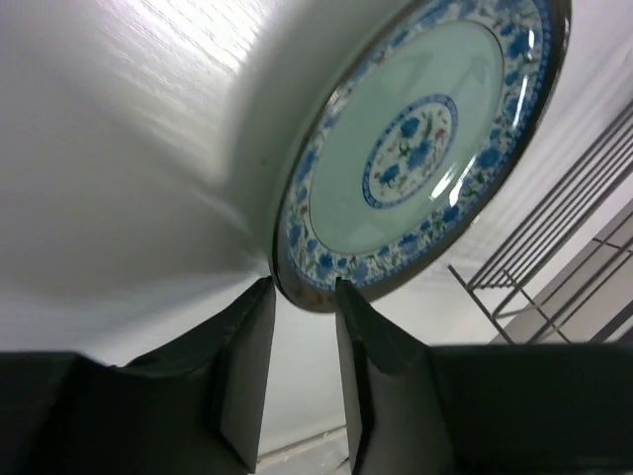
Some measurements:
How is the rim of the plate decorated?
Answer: It has a band of blue flowers on a pale background.
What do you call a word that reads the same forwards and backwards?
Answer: It is called a palindrome, and "level" is one example.
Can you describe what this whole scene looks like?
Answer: A pale green plate with blue floral decoration is seen close up against a smooth, light surface, with two dark gripper fingers at its lower edge. A metal wire rack is visible on the right side.
Okay, how far behind the spot at pixel (347,99) does the spot at pixel (534,92) sit? Use a full sentence.
Answer: The front-to-back separation from the spot at pixel (347,99) back to the spot at pixel (534,92) is 49 millimetres.
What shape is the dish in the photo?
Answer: Round, seen at an angle
